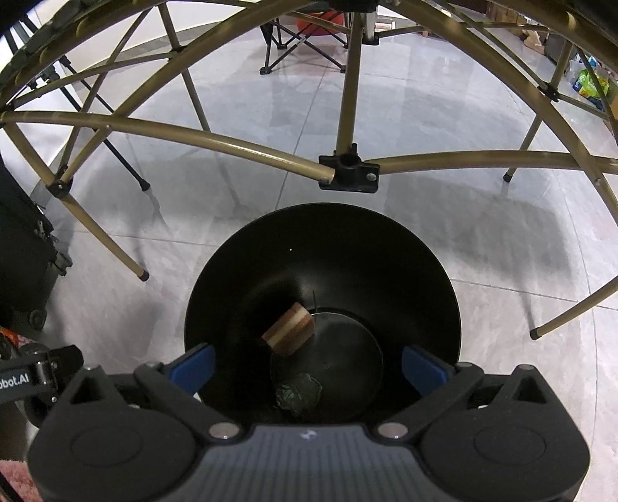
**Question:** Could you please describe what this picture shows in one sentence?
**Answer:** A robot gripper is positioned over a round black bin holding a brown striped block-like item and a crumpled dark item, with tan metal tubes and a grey tiled floor around it.

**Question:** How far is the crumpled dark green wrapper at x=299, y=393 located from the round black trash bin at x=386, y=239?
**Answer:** 26.8 cm

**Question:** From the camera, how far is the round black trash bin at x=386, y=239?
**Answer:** 25.6 cm

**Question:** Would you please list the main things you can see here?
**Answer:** Gripper, black bin, brown striped item, crumpled dark item, metal tubes, tiled floor.

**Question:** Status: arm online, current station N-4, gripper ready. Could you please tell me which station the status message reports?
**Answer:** Station N-4.

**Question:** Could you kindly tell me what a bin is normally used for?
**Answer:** It is normally used for holding rubbish or other discarded items.

